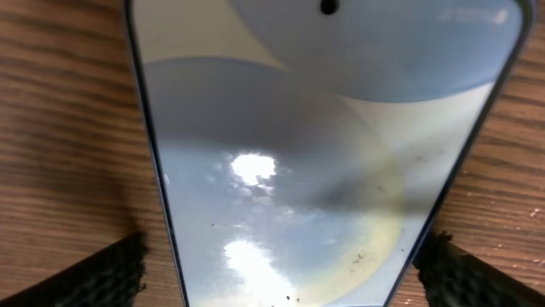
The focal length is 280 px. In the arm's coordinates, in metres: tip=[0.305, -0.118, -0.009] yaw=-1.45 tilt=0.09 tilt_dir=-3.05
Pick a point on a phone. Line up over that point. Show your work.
Phone: at (317, 99)
Where the gripper would land: (270, 252)
Offset right in the image ≈ 0.012 m
Offset up in the image ≈ 0.055 m
Image right, in the arm's axes = (cos(yaw), sin(yaw)) = (cos(-1.45), sin(-1.45)) = (0.121, -0.993)
Image up, in the arm's axes = (-sin(yaw), cos(yaw)) = (0.993, 0.121)
Move = offset right × image right + offset up × image up = 0.012 × (0.121, -0.993) + 0.055 × (0.993, 0.121) = (0.056, -0.005) m
Goal = tip + move = (0.305, -0.118) + (0.056, -0.005) = (0.361, -0.123) m
Distance to move = √(0.056² + (-0.005)²) = 0.056 m
Already lined up (within 0.02 m)? 0.056 ≥ 0.02, so no
